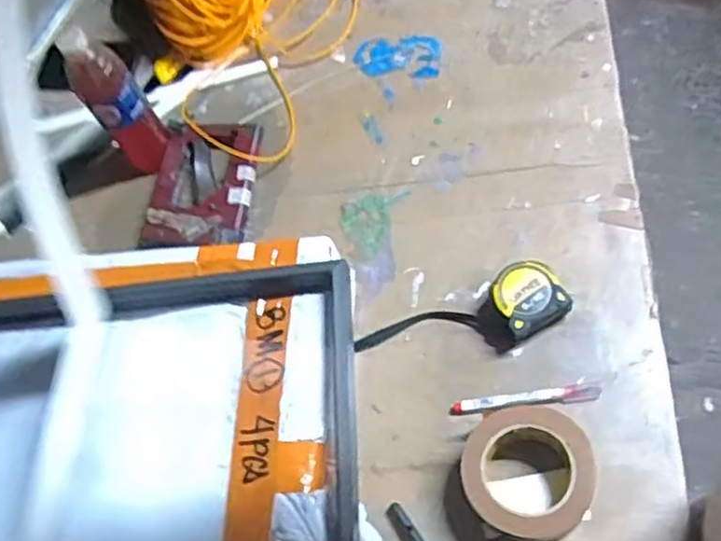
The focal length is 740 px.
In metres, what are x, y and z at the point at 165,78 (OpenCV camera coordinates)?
(-0.256, -0.250, 0.989)

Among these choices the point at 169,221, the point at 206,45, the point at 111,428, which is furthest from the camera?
the point at 206,45

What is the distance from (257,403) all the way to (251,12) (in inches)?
21.61

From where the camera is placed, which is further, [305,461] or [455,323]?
[455,323]

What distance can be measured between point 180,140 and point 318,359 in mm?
367

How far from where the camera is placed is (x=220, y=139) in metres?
0.910

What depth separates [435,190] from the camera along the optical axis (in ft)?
2.752

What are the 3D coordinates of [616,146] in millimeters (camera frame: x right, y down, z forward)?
(274, -132, 818)

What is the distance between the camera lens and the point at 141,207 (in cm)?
92.6

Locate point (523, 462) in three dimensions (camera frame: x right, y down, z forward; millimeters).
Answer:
(156, 183, 702)

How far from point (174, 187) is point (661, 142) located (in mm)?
1172

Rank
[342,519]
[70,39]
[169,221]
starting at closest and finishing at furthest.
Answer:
[342,519] < [70,39] < [169,221]

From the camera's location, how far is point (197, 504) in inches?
26.52

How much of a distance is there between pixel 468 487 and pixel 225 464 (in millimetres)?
226

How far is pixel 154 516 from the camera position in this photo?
2.216 feet

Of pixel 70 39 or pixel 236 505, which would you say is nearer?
pixel 236 505

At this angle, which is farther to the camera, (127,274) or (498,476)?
(127,274)

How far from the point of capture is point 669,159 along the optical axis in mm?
1644

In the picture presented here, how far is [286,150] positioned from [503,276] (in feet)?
1.031

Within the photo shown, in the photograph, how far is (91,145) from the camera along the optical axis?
101.1 centimetres

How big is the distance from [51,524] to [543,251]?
0.553 metres

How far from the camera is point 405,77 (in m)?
0.915

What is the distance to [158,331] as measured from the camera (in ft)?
2.460
